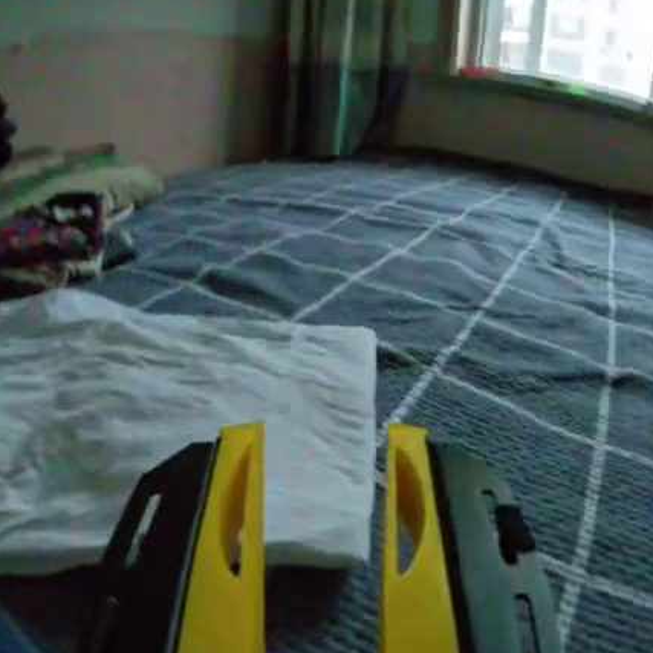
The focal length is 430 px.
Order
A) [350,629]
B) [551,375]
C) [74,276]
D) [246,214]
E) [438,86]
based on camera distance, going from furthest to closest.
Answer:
[438,86] > [246,214] > [74,276] > [551,375] > [350,629]

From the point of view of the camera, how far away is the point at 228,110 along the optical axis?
7.251 ft

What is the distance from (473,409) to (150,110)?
203.6 cm

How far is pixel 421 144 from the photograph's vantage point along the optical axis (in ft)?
8.212

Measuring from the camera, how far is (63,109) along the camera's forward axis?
153.8cm

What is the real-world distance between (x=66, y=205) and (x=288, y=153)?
164.5 centimetres

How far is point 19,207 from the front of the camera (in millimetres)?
1028

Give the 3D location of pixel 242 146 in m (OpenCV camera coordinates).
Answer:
(-0.465, -1.029, 2.351)

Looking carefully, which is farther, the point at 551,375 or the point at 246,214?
the point at 246,214

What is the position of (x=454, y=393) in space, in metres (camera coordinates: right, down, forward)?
(0.166, 0.082, 0.533)

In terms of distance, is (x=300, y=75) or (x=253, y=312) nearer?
(x=253, y=312)

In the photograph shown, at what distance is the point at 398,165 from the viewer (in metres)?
2.171

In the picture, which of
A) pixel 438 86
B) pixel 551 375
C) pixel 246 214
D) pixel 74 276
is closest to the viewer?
pixel 551 375

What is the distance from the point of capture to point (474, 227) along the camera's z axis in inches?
48.66

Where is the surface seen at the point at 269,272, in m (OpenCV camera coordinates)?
(-0.110, -0.107, 0.849)

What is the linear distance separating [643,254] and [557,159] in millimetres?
1163

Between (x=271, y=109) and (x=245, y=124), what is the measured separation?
20.3cm

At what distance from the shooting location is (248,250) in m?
0.966

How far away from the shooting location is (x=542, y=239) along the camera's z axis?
1.220 metres

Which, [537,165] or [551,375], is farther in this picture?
[537,165]

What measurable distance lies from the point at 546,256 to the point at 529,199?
2.557 feet

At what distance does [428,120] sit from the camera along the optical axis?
2.421m

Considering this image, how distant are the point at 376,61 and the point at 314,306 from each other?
2157mm
